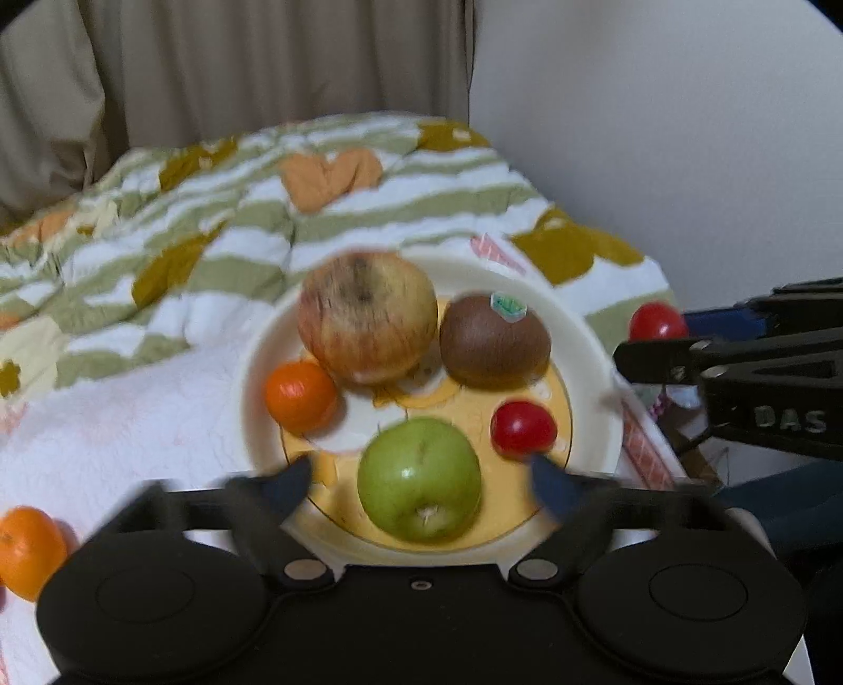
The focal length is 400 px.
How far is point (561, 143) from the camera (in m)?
0.790
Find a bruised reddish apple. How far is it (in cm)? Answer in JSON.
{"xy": [367, 315], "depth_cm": 18.3}
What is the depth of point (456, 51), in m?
0.914
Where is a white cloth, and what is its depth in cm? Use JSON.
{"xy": [131, 421], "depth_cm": 20.4}
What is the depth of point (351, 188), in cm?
70.8
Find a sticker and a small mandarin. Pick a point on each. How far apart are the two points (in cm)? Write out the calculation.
Sticker: at (508, 306), depth ≈ 20.9 cm
Small mandarin: at (300, 395), depth ≈ 18.7 cm
Gap in the image plane ≈ 11.6 cm
Depth gap = 20.9 − 18.7 = 2.2 cm
Straight-line distance = √(gap in the image plane² + depth gap²) = √(11.6² + 2.2²) = 11.8 cm
